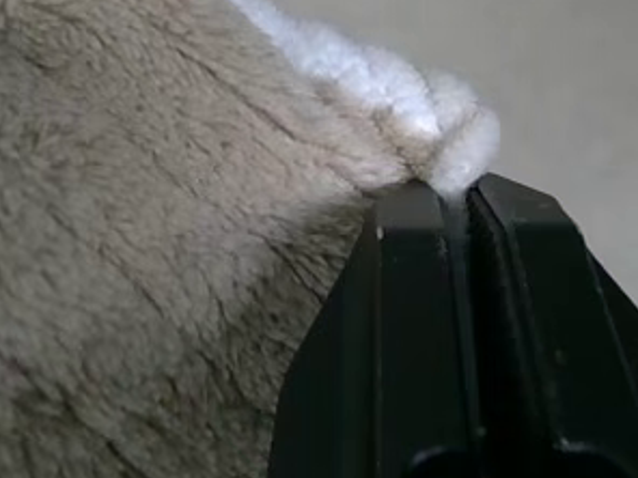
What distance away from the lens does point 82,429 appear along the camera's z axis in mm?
82

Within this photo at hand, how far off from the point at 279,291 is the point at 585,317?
0.112 ft

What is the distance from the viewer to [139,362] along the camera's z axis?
3.35 inches

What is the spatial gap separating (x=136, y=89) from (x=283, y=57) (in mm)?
17

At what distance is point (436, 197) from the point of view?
0.291ft

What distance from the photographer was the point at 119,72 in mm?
92

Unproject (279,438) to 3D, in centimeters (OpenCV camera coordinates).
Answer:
(-0.3, 1.5, 6.6)

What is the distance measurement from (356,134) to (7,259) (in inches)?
1.51

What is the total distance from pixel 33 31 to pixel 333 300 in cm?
4.6

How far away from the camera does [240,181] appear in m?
0.093

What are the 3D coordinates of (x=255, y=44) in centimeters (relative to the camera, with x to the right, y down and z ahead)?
(-0.7, -2.2, 9.5)

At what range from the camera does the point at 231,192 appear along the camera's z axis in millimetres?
93

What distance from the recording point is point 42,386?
8.2cm

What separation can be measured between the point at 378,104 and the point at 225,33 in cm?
1.9

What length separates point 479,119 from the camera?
9.9 centimetres

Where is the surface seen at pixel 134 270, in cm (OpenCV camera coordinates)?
(-1.8, 0.3, 8.8)

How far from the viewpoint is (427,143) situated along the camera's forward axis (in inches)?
3.72
